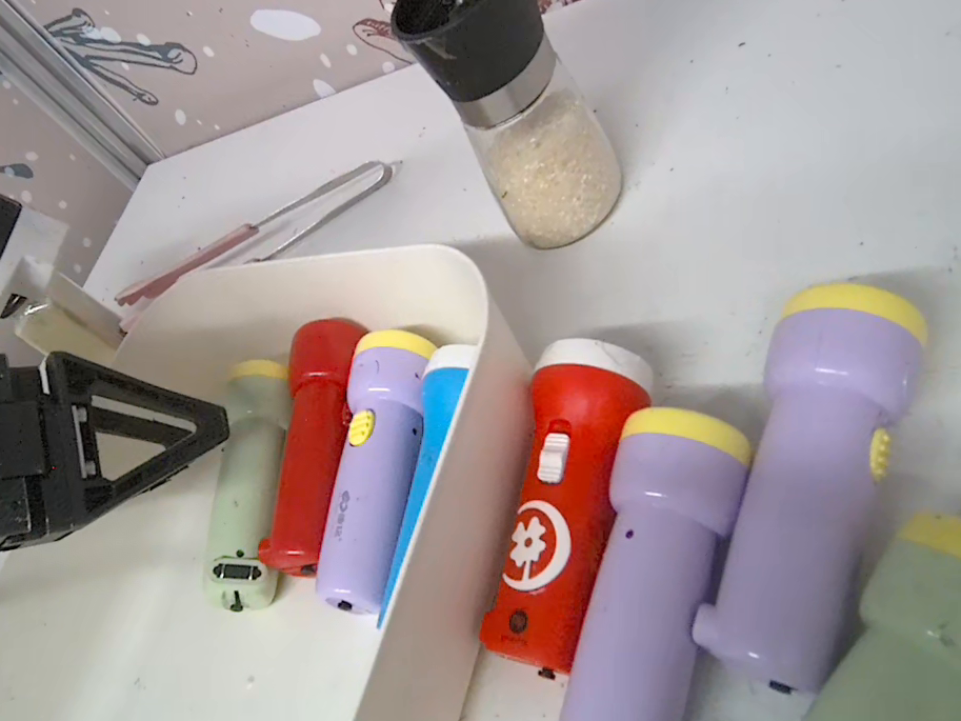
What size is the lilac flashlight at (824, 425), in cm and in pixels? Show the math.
Physical size ≈ 12.0 cm
Opposite edges: (754, 676), (864, 286)
Apparent size = √((864 − 754)² + (676 − 286)²) = 405 px
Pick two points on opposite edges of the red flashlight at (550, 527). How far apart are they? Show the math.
Physical size ≈ 11.4 cm
Opposite edges: (511, 657), (606, 342)
Apparent size = √((606 − 511)² + (657 − 342)²) = 329 px
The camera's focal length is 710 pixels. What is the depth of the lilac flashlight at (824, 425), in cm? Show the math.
Depth = focal length × physical size / apparent size = 710 × 12.0 / 405 = 21.0 cm
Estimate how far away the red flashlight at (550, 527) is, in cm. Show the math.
Depth = focal length × physical size / apparent size = 710 × 11.4 / 329 = 24.6 cm
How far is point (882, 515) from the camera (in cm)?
23.6
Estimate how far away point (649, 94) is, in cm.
39.4
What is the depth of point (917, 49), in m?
0.316
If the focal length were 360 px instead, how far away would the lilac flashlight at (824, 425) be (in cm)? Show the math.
Depth = focal length × physical size / apparent size = 360 × 12.0 / 405 = 10.7 cm
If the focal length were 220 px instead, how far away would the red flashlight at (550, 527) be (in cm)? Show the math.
Depth = focal length × physical size / apparent size = 220 × 11.4 / 329 = 7.6 cm
